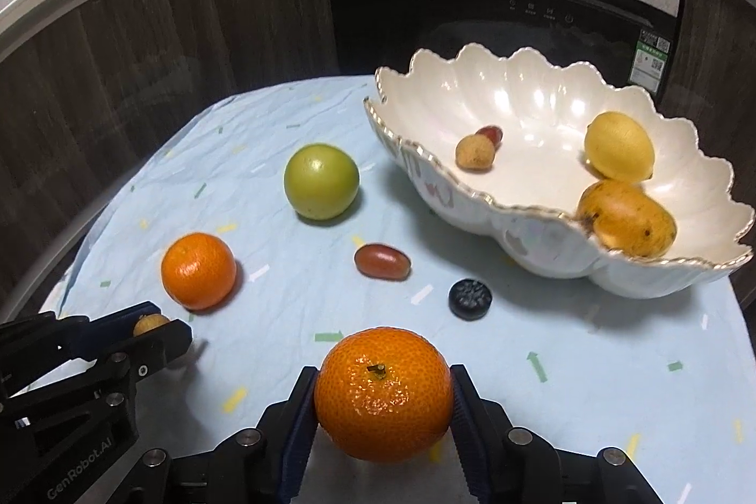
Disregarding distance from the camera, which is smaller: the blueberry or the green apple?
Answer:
The blueberry
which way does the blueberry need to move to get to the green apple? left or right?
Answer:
Left
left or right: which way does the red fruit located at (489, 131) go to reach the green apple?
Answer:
Left
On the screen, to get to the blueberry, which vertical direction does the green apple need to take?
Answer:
Down
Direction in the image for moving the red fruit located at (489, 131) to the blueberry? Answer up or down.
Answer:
Down
